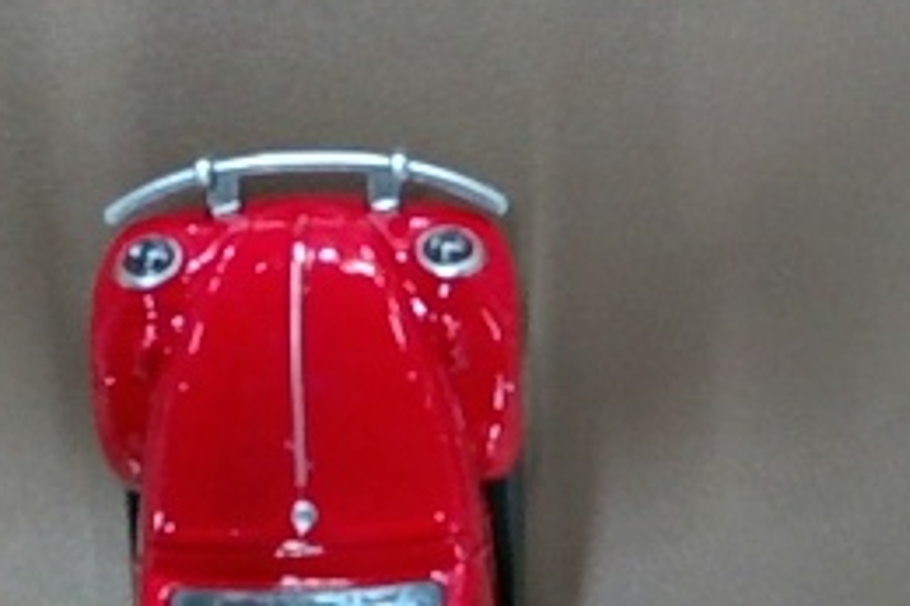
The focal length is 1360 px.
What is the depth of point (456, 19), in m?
0.15
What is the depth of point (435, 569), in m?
0.13
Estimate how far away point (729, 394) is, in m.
0.16
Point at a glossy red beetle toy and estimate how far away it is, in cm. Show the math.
Pixel: (306, 352)
Opposite edges: (138, 584), (495, 584)
Apparent size = 495 - 138 = 357 px
True size: about 3.5 cm
Distance from the camera = focal length * true size / apparent size = 1360 * 3.5 / 357 = 13.3 cm
